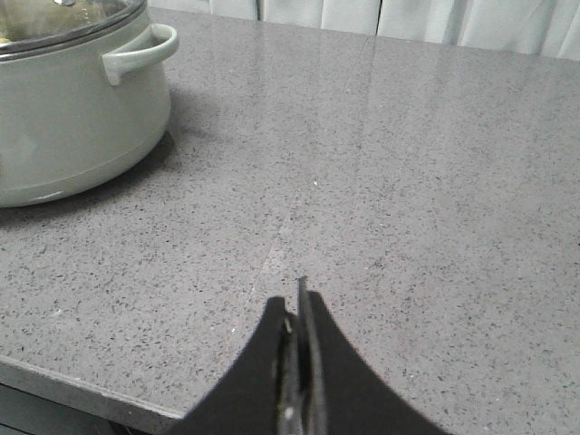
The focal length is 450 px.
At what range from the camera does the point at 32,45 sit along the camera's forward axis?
301mm

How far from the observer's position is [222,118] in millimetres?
509

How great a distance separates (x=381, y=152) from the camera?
464mm

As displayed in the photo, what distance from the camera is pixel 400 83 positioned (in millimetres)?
588

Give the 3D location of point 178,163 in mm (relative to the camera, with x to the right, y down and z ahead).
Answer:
(-107, -43, 439)

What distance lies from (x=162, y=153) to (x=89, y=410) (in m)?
0.250

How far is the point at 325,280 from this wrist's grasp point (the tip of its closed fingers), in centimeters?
21.8

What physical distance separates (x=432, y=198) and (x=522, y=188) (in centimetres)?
9.0

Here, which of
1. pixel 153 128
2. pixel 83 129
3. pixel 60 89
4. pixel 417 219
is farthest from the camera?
pixel 153 128

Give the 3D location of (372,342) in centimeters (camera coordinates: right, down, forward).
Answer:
(5.6, 8.9, 29.4)

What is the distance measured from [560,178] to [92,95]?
42.6 cm

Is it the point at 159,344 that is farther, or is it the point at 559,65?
the point at 559,65

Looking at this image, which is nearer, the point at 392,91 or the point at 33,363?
the point at 33,363

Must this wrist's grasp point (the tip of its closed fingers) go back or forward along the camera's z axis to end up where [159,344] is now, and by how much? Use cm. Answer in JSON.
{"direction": "forward", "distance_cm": 17.2}

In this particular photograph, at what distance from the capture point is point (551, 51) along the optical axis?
2.189 feet

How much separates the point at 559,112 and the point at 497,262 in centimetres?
29.3

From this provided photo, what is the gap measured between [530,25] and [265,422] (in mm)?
750

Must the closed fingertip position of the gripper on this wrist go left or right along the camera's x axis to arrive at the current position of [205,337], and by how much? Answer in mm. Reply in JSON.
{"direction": "left", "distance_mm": 57}

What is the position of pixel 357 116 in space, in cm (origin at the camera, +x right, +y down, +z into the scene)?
(8.2, -10.5, 52.1)

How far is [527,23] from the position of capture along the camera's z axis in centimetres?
65.3

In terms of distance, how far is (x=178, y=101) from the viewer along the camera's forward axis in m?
0.537

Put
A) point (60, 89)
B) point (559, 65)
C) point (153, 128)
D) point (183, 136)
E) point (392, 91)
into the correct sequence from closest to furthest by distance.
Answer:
point (60, 89)
point (153, 128)
point (183, 136)
point (392, 91)
point (559, 65)

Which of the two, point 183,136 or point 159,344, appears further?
point 183,136

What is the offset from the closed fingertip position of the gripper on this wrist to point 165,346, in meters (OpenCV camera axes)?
(-0.081, 0.058, 0.171)

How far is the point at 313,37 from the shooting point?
705 millimetres

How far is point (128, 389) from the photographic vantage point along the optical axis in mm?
267

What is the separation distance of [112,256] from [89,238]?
0.030 m
